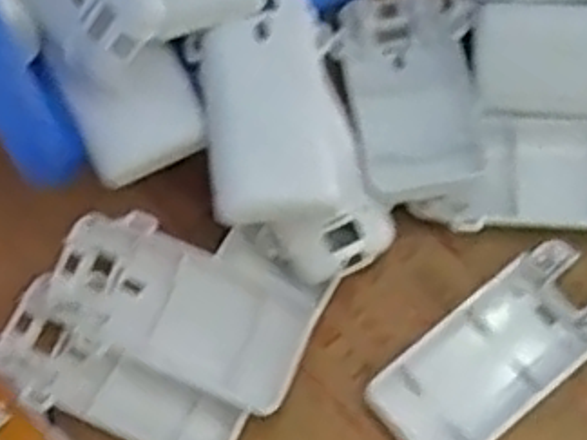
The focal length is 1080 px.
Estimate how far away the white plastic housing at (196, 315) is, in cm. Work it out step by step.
Opposite edges: (58, 258), (297, 368)
Actual size ~ 9.9 cm
Apparent size = sqrt((297 - 58)**2 + (368 - 258)**2) = 263 px
Distance = focal length * actual size / apparent size = 1080 * 9.9 / 263 = 40.7 cm
